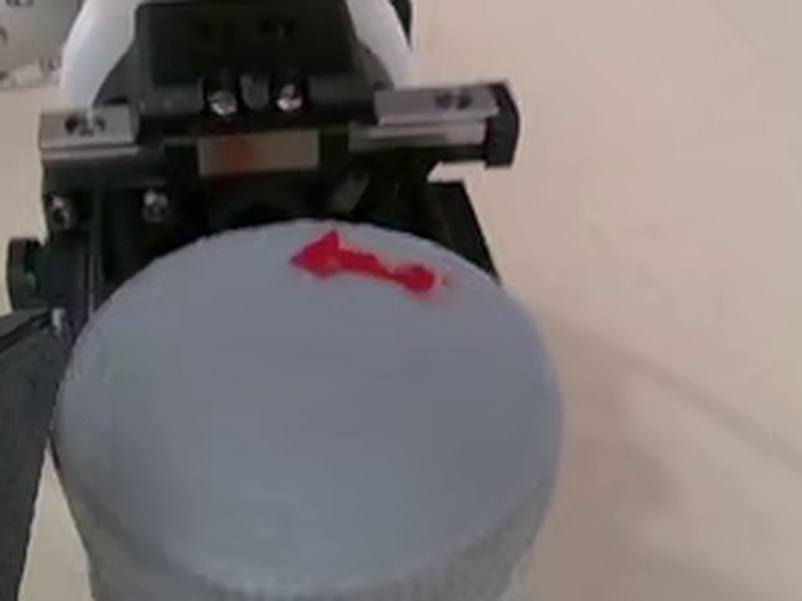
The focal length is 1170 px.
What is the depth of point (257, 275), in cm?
11.9
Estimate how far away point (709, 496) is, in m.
0.327
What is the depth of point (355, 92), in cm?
17.3
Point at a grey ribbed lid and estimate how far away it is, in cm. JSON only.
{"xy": [308, 449], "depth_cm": 10.0}
